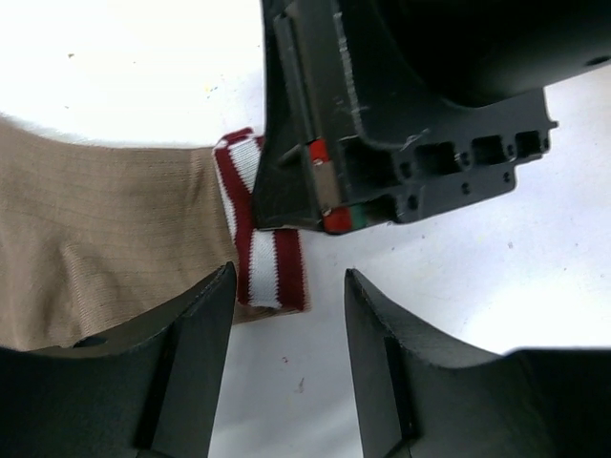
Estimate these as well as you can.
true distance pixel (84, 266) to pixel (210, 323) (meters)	0.077
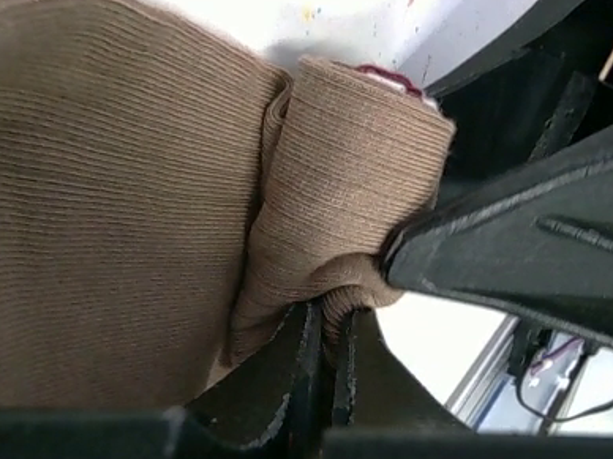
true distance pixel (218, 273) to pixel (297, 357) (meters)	0.042
